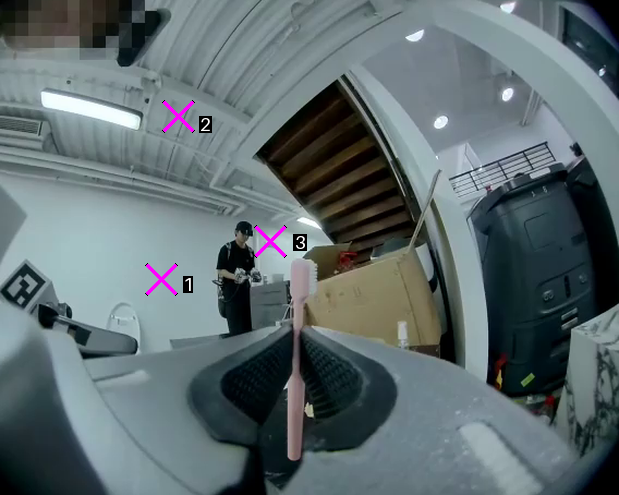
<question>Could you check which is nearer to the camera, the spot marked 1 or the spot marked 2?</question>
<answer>the spot marked 2</answer>
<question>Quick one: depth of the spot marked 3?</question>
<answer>3.27 m</answer>
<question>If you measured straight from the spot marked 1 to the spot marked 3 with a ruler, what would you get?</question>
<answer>2.05 m</answer>
